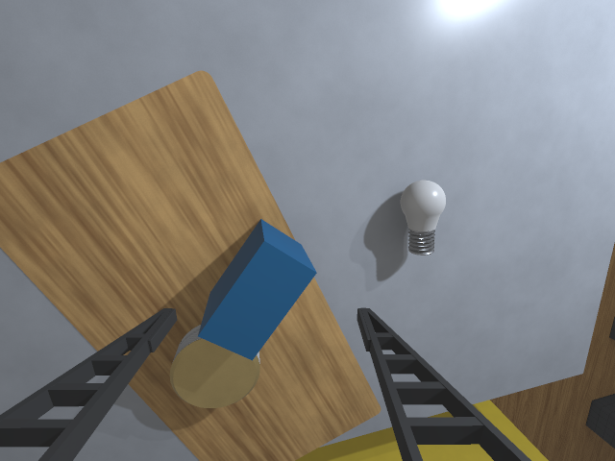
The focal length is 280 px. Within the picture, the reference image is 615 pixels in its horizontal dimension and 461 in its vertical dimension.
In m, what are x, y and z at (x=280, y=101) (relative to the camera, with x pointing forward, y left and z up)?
(0.248, 0.024, 0.115)

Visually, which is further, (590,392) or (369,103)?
(590,392)

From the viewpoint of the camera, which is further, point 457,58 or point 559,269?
point 559,269

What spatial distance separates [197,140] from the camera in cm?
24.3

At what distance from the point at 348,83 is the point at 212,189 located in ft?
0.520

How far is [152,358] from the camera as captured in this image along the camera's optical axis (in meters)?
0.290

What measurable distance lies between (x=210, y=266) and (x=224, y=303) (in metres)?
0.074

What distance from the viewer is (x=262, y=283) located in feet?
0.704

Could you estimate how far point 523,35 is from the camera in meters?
0.275

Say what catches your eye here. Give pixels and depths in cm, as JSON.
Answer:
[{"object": "bulb", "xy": [422, 214], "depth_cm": 26.5}, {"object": "can", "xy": [211, 373], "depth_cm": 26.8}, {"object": "block", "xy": [256, 291], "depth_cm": 21.5}]

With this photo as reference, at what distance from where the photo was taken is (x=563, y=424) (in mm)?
1507

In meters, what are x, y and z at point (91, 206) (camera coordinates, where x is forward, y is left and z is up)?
(0.241, 0.187, 0.020)

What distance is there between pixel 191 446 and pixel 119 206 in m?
0.291

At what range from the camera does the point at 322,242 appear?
0.961 feet

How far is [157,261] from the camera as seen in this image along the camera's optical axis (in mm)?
264

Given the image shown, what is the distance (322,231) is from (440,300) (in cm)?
18.0

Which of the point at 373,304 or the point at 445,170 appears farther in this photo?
the point at 373,304

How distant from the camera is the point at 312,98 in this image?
253mm
